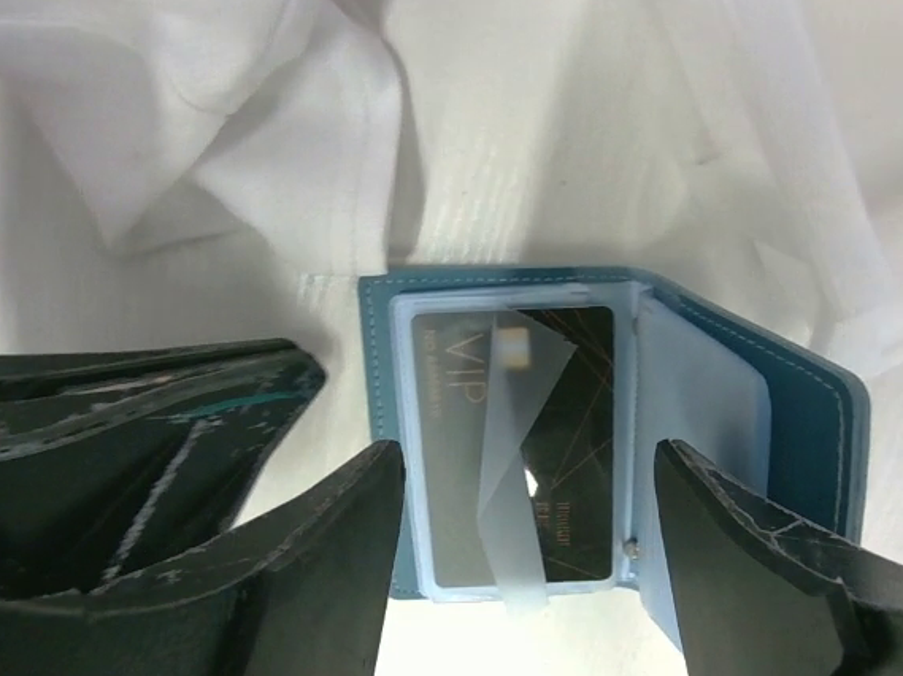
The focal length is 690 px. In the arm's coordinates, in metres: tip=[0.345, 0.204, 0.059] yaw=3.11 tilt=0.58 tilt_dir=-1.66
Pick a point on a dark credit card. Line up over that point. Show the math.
Dark credit card: at (568, 443)
Going straight down, the gripper lands at: (524, 394)
Offset right in the picture ≈ 0.012 m
Offset up in the picture ≈ -0.014 m
Picture right, in the arm's axes = (cos(yaw), sin(yaw)) = (cos(3.11), sin(3.11)) = (-1.000, 0.032)
Picture up, in the arm's axes = (-sin(yaw), cos(yaw)) = (-0.032, -1.000)
Move = offset right × picture right + offset up × picture up = 0.012 × (-1.000, 0.032) + (-0.014) × (-0.032, -1.000) = (-0.012, 0.014) m
Goal = tip + move = (0.345, 0.204) + (-0.012, 0.014) = (0.333, 0.218) m
Length of the move = √((-0.012)² + 0.014²) = 0.018 m
Lined up to begin with (within 0.02 m)? 0.018 < 0.02, so yes
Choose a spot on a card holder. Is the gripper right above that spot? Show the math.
Card holder: at (718, 387)
Going straight down, the gripper lands at: (524, 394)
Offset right in the picture ≈ 0.042 m
Offset up in the picture ≈ 0.013 m
Picture right, in the arm's axes = (cos(yaw), sin(yaw)) = (cos(3.11), sin(3.11)) = (-1.000, 0.032)
Picture up, in the arm's axes = (-sin(yaw), cos(yaw)) = (-0.032, -1.000)
Move = offset right × picture right + offset up × picture up = 0.042 × (-1.000, 0.032) + 0.013 × (-0.032, -1.000) = (-0.042, -0.012) m
Goal = tip + move = (0.345, 0.204) + (-0.042, -0.012) = (0.303, 0.192) m
Length of the move = √((-0.042)² + (-0.012)²) = 0.044 m
Lined up (within 0.02 m)? 0.044 ≥ 0.02, so no
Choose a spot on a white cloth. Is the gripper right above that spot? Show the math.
White cloth: at (213, 99)
Going straight down, the gripper lands at: (524, 394)
Offset right in the picture ≈ -0.066 m
Offset up in the picture ≈ 0.074 m
Picture right, in the arm's axes = (cos(yaw), sin(yaw)) = (cos(3.11), sin(3.11)) = (-1.000, 0.032)
Picture up, in the arm's axes = (-sin(yaw), cos(yaw)) = (-0.032, -1.000)
Move = offset right × picture right + offset up × picture up = -0.066 × (-1.000, 0.032) + 0.074 × (-0.032, -1.000) = (0.064, -0.076) m
Goal = tip + move = (0.345, 0.204) + (0.064, -0.076) = (0.409, 0.128) m
Length of the move = √(0.064² + (-0.076)²) = 0.099 m
Lined up (within 0.02 m)? 0.099 ≥ 0.02, so no
